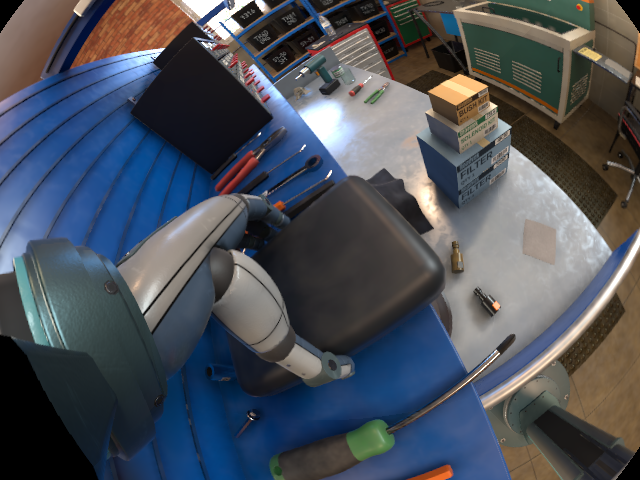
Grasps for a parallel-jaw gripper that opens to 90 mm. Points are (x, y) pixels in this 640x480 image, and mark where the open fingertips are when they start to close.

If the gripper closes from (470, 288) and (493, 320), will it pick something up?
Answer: Yes

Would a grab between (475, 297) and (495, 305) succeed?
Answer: No

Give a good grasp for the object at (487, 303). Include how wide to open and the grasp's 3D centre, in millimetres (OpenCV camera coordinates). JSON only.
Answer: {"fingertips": [[477, 309], [493, 293]], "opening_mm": 49, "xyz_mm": [344, 128, 380]}

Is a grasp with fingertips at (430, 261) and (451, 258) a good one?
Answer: No

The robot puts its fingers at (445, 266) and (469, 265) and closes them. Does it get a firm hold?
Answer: Yes

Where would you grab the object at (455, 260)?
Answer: [[446, 259], [467, 256]]

